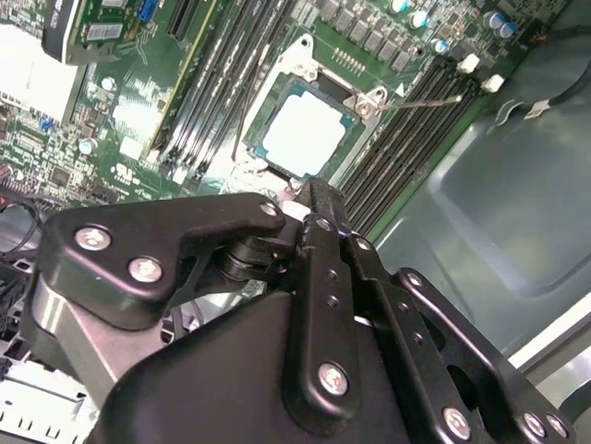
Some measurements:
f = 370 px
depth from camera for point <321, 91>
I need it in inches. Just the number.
9.1

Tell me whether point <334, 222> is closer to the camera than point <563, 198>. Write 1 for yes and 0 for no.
1

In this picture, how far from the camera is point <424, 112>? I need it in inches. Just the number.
9.4

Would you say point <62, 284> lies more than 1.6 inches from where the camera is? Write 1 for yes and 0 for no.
1

